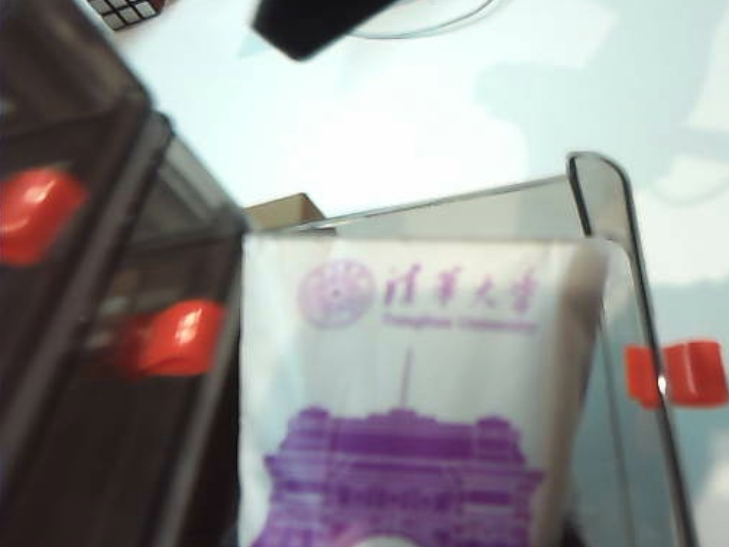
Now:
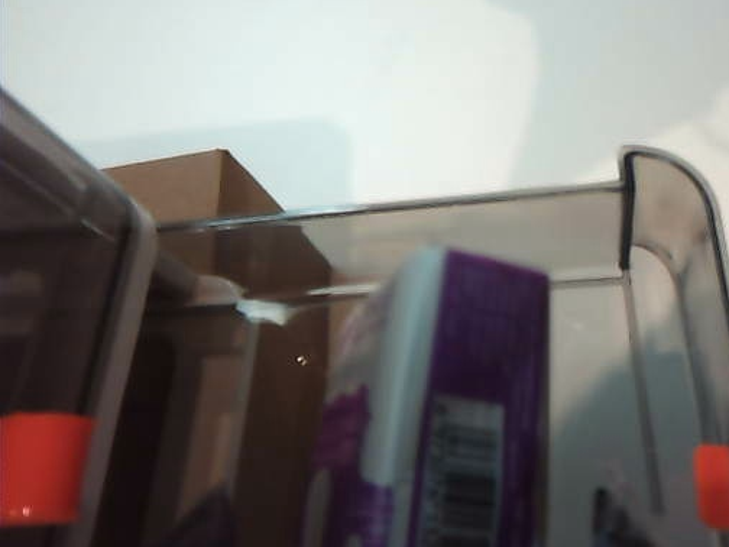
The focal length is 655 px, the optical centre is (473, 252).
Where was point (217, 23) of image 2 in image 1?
[300, 129]
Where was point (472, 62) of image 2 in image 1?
[496, 135]
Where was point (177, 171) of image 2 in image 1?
[275, 204]
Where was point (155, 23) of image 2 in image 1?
[253, 134]
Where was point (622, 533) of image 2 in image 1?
on the gripper
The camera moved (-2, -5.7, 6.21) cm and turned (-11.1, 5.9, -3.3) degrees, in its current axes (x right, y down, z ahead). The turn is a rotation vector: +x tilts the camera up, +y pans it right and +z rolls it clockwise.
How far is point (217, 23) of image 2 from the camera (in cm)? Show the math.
Match in image 1: (300, 129)
Lens distortion: small
Corrected for the turn = (300, 129) rotated by (11.1, -5.9, 3.3) degrees = (224, -29)
Parallax in y = -29 - 23 = -52 px
Pixels from centre = -29 - 252 = -281 px
Depth = (focal length * move down - pixels from centre * move ahead) / parallax = (655 * (-5.7) - (-281) * 6.21) / (-52) = (-3733.5 - (-1745.01)) / (-52) = -1988.49 / (-52) = 38.2 cm
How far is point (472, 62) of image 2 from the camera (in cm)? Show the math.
Match in image 1: (496, 135)
Lens distortion: small
Corrected for the turn = (496, 135) rotated by (11.1, -5.9, 3.3) degrees = (439, -3)
Parallax in y = -3 - 62 = -65 px
Pixels from centre = -3 - 252 = -255 px
Depth = (focal length * move down - pixels from centre * move ahead) / parallax = (655 * (-5.7) - (-255) * 6.21) / (-65) = (-3733.5 - (-1583.55)) / (-65) = -2149.95 / (-65) = 33.1 cm
